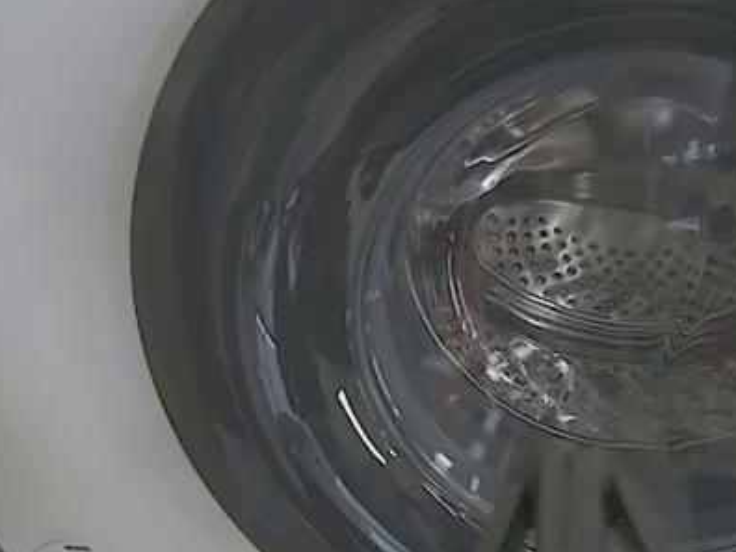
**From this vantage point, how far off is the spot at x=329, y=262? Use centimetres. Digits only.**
46.1

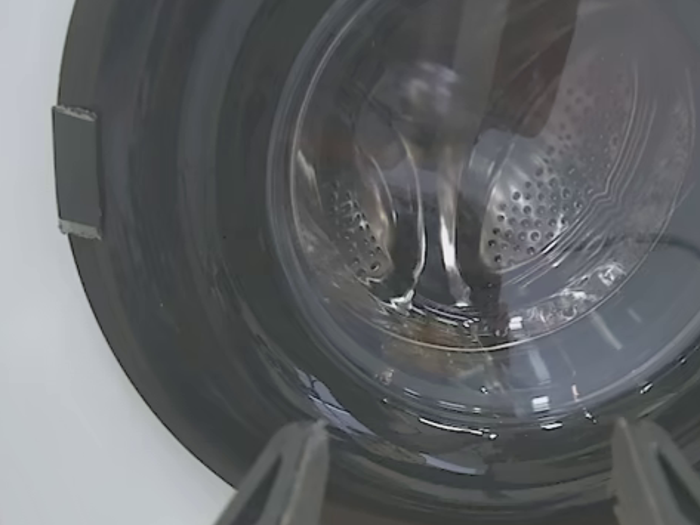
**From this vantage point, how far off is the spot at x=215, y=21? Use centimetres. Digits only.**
37.1

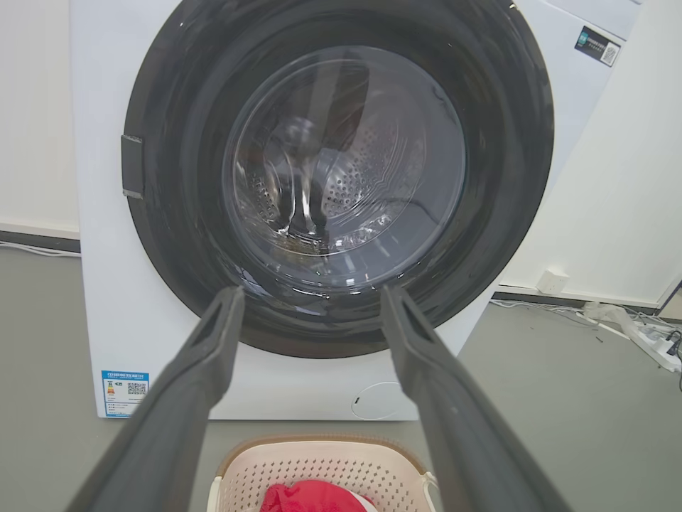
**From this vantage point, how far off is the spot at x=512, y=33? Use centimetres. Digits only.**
33.9

